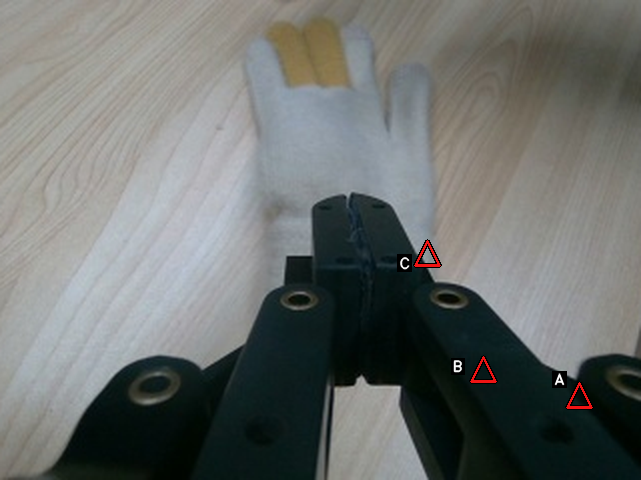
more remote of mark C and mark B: mark C
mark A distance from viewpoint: 6.0 cm
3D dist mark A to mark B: 1.4 cm
